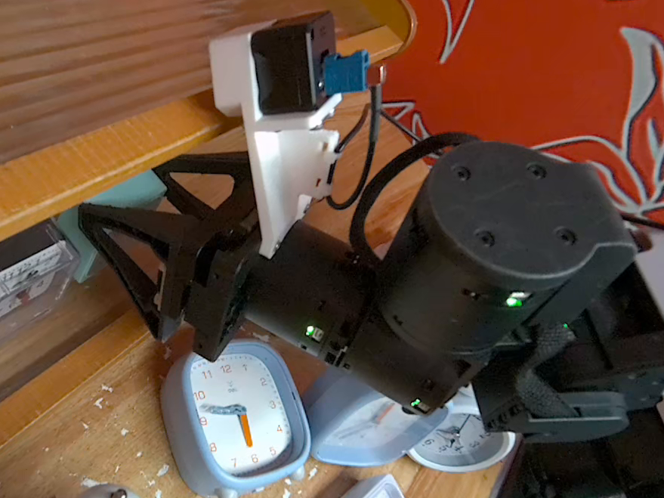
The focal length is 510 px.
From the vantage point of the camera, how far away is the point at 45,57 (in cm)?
19.2

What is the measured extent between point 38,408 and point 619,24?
0.765m

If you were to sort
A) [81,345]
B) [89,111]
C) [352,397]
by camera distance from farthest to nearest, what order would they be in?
[352,397] > [81,345] > [89,111]

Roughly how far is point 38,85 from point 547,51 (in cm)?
72.6

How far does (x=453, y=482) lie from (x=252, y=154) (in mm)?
368

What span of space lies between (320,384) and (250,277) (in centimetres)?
13.9

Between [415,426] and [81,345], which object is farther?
[415,426]

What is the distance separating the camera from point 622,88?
0.761m

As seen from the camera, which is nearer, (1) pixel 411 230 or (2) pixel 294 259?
(1) pixel 411 230

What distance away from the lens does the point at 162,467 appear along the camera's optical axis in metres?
0.294

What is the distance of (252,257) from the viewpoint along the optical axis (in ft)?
0.806

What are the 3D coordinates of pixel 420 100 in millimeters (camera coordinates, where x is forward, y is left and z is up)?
(864, -117, 205)

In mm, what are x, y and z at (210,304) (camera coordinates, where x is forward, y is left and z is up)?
(249, 61, -26)

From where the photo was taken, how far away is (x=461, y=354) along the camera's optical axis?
0.748ft

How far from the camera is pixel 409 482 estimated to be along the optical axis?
0.440 metres

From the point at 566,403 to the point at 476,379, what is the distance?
0.035m

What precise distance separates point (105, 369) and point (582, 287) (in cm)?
24.0

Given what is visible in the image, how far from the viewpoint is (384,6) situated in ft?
1.476

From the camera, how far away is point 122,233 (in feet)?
0.878

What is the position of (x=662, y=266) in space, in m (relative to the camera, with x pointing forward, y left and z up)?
(0.280, -0.143, -0.011)

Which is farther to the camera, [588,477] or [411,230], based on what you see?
[588,477]

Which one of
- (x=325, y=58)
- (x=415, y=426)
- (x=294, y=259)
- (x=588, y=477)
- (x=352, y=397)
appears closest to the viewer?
(x=325, y=58)

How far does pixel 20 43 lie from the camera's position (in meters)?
0.186
